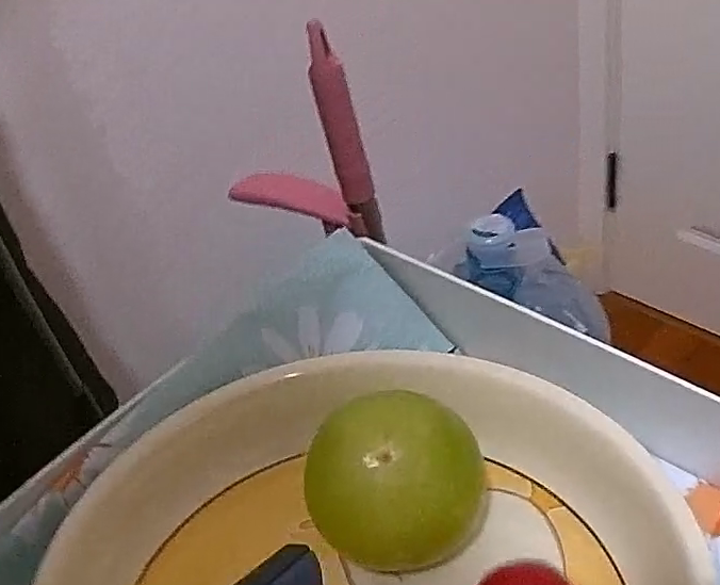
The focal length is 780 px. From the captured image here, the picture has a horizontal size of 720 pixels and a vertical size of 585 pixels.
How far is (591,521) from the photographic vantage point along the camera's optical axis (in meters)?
0.229

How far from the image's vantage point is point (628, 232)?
1.347 metres

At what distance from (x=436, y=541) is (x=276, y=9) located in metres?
0.708

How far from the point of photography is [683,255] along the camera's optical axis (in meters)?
1.280

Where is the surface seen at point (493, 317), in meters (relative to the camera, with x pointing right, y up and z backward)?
(0.047, -0.009, -0.281)

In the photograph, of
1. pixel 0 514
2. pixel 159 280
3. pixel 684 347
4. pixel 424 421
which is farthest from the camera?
pixel 684 347

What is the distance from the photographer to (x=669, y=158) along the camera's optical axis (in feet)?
3.915

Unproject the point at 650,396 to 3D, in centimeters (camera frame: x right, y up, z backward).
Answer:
(9.3, -3.3, -24.2)

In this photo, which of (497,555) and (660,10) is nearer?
(497,555)

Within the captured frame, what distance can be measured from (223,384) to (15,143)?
49.4 centimetres

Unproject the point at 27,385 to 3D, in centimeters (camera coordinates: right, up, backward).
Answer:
(-24.9, -6.2, -55.1)

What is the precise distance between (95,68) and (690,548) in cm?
66.1

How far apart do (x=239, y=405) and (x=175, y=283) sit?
60.2 centimetres

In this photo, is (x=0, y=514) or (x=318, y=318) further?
(x=318, y=318)

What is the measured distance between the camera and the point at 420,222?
110.6 centimetres

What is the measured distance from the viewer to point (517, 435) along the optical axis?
25.2cm

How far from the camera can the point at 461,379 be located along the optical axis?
0.855ft

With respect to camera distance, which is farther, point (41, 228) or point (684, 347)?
point (684, 347)

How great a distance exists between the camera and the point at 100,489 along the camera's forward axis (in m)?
0.247

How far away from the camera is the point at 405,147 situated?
1.028 metres

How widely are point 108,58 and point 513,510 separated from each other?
1.989 feet

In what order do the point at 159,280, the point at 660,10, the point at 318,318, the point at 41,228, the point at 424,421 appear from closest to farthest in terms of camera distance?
the point at 424,421
the point at 318,318
the point at 41,228
the point at 159,280
the point at 660,10

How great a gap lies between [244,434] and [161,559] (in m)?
0.053
